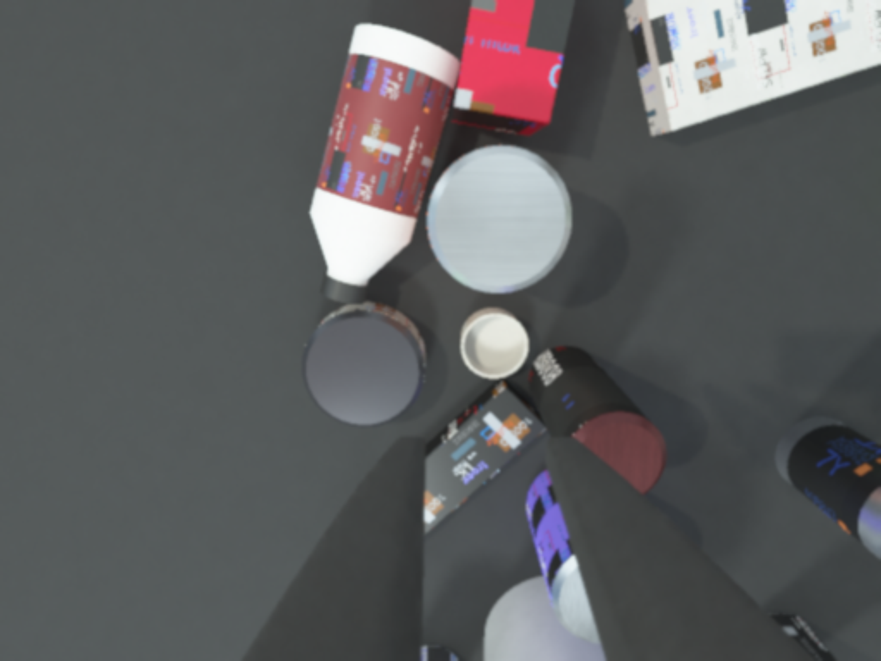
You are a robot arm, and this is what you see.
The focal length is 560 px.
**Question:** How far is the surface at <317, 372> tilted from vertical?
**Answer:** approximately 90°

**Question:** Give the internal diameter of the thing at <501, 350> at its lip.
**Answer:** approximately 4 cm

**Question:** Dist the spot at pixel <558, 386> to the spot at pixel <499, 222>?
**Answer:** approximately 12 cm

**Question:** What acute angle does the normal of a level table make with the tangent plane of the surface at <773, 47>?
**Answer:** approximately 90°

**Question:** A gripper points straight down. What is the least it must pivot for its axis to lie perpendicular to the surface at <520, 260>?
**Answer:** approximately 0°

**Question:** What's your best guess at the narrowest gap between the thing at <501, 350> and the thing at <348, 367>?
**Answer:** approximately 3 cm

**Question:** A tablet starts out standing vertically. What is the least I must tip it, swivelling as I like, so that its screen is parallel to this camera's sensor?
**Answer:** approximately 76°

